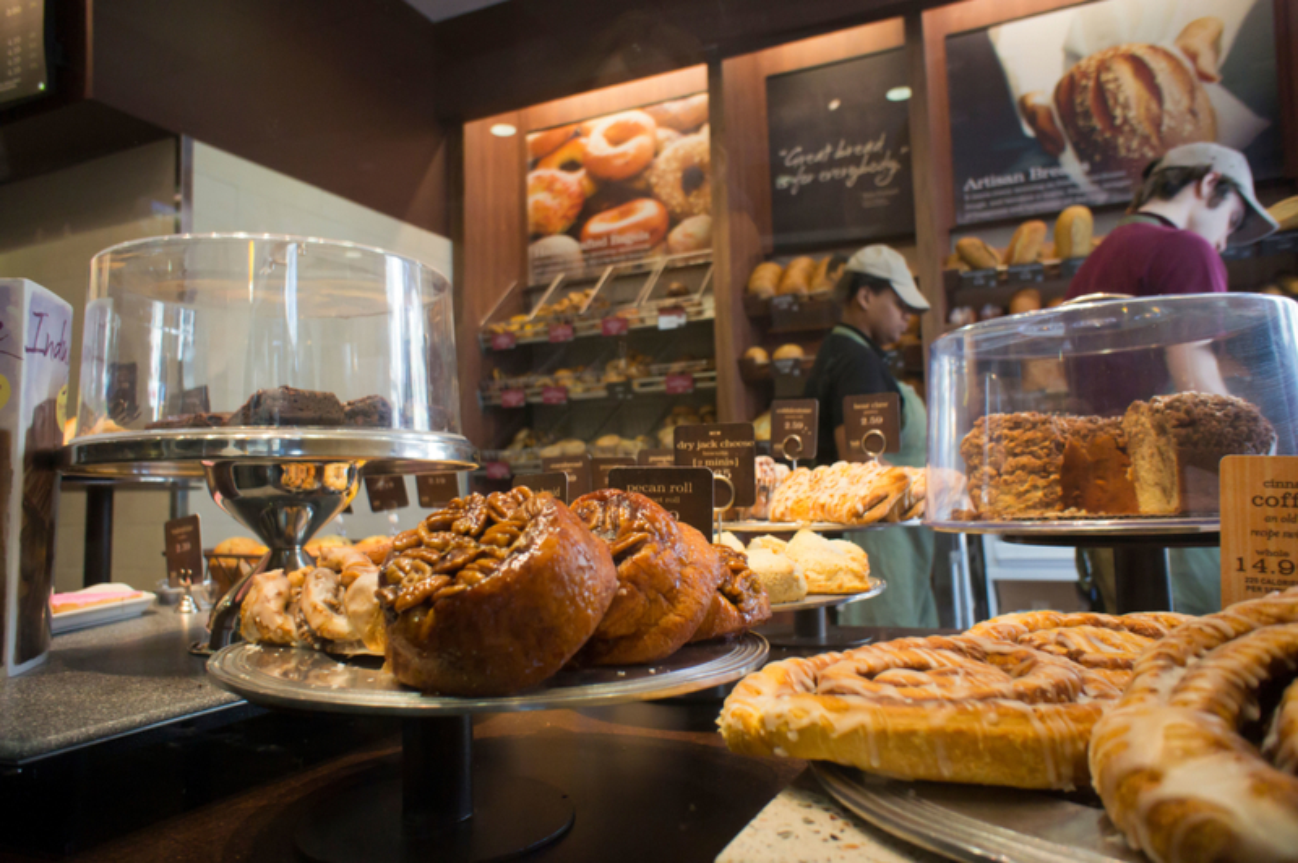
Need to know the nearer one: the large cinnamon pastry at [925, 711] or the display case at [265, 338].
The large cinnamon pastry

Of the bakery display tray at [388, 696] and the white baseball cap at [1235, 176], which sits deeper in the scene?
The white baseball cap

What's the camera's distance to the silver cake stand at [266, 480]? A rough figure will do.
Around 77 centimeters

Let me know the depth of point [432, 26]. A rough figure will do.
Around 243 centimeters

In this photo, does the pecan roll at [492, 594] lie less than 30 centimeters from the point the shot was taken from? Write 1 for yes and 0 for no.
0

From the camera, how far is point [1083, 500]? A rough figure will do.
Around 89 centimeters

